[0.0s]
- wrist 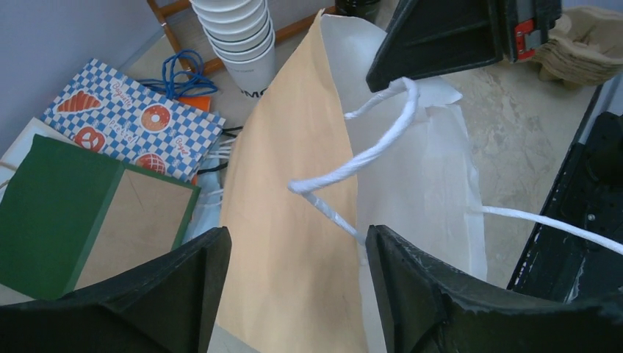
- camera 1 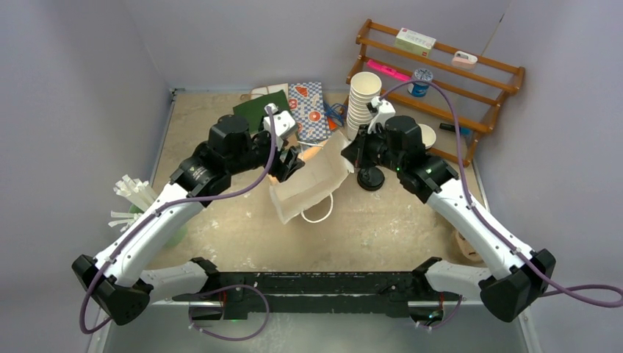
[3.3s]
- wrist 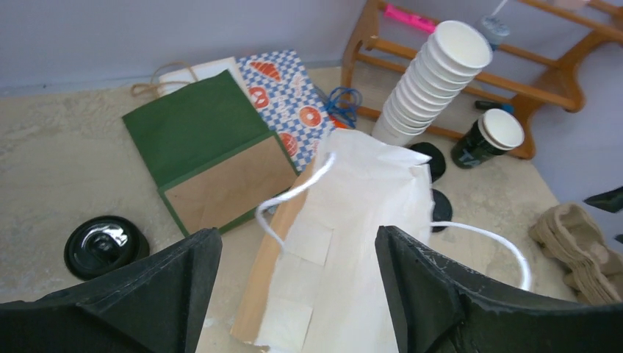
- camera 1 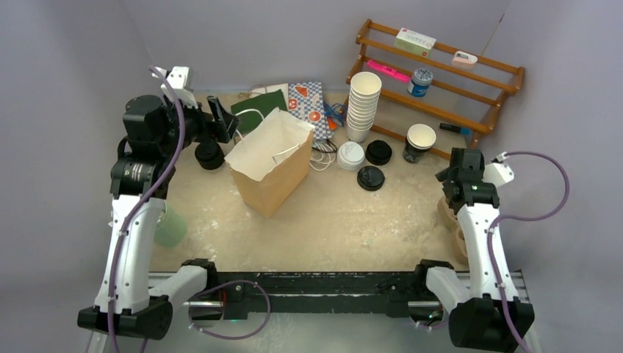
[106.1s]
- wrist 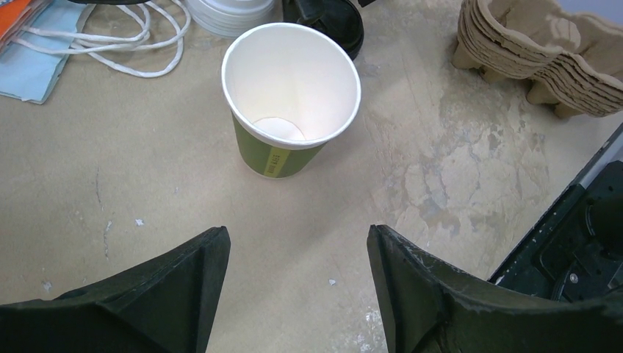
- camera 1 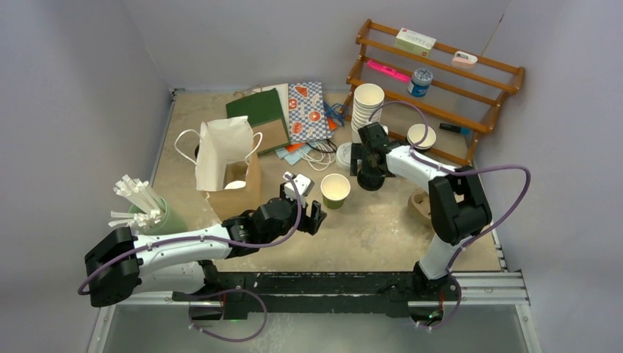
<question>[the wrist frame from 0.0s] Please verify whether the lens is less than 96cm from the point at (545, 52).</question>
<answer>yep</answer>
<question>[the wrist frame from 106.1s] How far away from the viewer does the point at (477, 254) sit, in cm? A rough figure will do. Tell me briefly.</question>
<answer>I'd say 31cm.</answer>
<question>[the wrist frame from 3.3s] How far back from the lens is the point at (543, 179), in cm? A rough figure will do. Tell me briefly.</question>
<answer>77cm, roughly.</answer>
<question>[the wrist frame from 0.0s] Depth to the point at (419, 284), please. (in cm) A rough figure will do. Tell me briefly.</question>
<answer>The depth is 9cm.</answer>
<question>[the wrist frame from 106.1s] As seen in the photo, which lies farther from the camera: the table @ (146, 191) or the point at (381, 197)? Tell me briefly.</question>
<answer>The point at (381, 197) is farther.</answer>
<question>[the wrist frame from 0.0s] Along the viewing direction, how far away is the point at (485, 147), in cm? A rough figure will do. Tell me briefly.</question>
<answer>Maybe 49cm.</answer>
